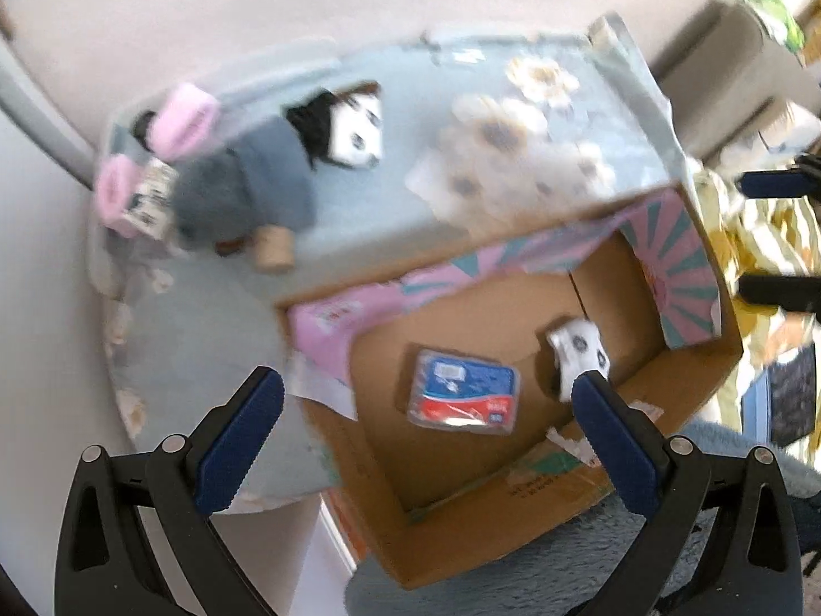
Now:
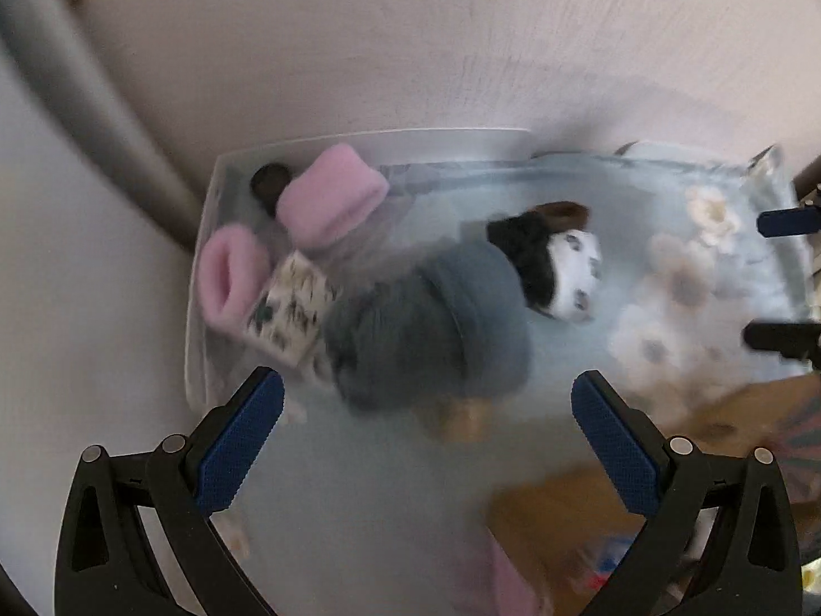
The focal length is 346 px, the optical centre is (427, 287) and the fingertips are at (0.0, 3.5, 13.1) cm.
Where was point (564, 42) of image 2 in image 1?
out of view
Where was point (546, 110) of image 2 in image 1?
[335, 19]
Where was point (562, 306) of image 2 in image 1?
[339, 149]
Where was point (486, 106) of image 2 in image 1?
[285, 30]
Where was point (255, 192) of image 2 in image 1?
[135, 133]
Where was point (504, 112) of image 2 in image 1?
[302, 30]
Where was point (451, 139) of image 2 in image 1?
[268, 61]
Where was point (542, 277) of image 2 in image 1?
[321, 130]
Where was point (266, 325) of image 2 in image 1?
[135, 210]
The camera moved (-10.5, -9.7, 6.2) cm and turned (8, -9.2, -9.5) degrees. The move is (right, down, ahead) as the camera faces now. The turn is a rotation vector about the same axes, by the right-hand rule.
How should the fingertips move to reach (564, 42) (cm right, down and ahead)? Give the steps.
In image 1: out of view, so can't triangulate
Depth: about 19.2 cm
Right of the camera: about 10.1 cm
Down from the camera: about -17.9 cm
From the fingertips = (right, down, depth) - fingertips = (10.1, -17.9, 19.2) - (0.0, 3.5, 13.1) = (10.1, -21.4, 6.1) cm
Would the fingertips close on that exact spot? no
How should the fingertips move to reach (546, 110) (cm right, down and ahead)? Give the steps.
In image 1: (335, 19)
Lens distortion: too large to triangulate
Depth: about 25.7 cm
Right of the camera: about 10.2 cm
Down from the camera: about -15.1 cm
From the fingertips = (right, down, depth) - fingertips = (10.2, -15.1, 25.7) - (0.0, 3.5, 13.1) = (10.2, -18.6, 12.6) cm
Would the fingertips close on that exact spot? no
